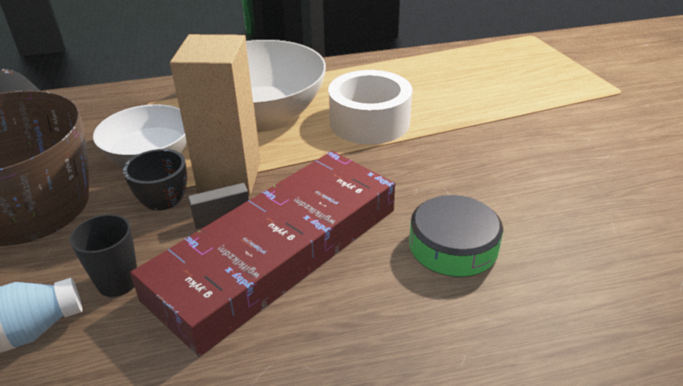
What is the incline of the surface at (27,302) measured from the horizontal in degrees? 40
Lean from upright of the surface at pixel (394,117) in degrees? 0
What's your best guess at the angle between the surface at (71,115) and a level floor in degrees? 84
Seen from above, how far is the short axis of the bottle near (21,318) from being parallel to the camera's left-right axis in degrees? 64
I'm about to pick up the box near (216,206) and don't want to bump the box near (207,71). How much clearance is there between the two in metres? 0.017
